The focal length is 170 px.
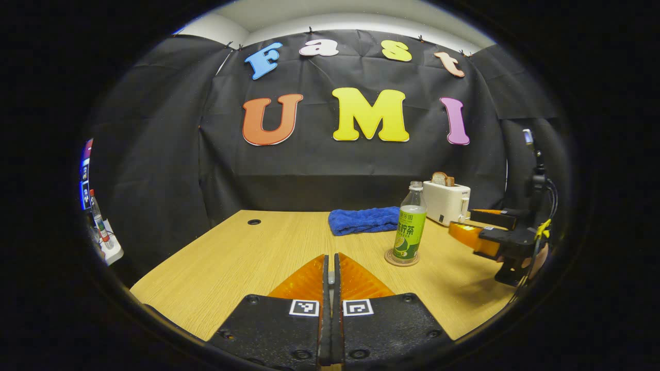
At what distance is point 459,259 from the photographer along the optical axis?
26.3 cm

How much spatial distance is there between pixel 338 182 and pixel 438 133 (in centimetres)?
52.6

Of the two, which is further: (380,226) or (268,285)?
(380,226)

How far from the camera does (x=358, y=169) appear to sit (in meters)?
0.643

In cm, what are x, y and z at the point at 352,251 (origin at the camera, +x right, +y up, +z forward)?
(5.9, -17.5, 37.9)

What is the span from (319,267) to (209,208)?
826mm

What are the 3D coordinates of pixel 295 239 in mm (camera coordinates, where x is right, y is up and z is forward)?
(-97, -164, 444)

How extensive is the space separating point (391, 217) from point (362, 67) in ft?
2.532

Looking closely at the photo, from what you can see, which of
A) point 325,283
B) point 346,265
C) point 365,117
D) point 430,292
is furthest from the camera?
point 365,117

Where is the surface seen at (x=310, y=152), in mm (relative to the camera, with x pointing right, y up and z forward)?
(-75, 168, 646)

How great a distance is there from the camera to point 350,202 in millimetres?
675

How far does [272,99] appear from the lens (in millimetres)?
629

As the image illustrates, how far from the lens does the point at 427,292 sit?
194 millimetres

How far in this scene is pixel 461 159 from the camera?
599 mm

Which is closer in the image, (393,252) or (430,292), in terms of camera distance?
(430,292)

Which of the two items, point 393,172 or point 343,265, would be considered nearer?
point 343,265

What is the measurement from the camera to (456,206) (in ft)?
1.362

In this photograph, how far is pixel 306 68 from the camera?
599 mm

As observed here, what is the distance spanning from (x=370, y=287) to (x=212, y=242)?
0.469 m

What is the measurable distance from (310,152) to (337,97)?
0.303m

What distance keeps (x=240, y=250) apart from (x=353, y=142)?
0.582 meters

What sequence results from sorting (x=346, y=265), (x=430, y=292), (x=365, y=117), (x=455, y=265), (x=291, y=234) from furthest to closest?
(x=365, y=117) > (x=291, y=234) > (x=455, y=265) > (x=430, y=292) > (x=346, y=265)

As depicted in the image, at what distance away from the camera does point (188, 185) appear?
22.42 inches
